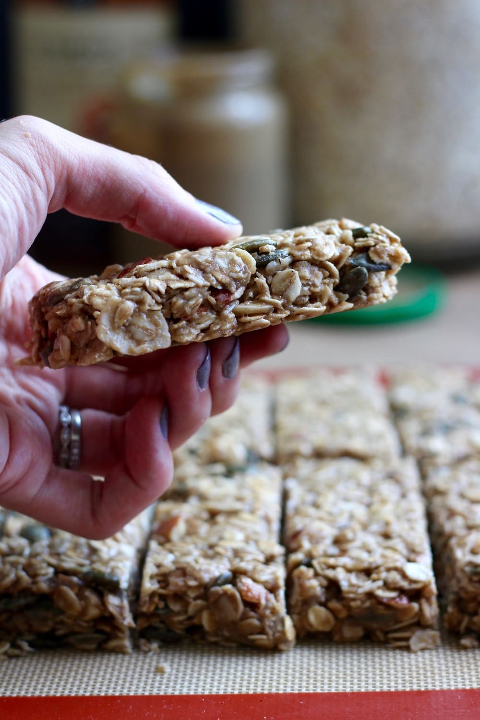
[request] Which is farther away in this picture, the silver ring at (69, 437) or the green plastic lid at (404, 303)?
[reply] green plastic lid
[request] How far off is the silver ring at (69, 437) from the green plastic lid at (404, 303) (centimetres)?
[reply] 24.0
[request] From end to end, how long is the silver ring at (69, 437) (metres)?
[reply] 0.018
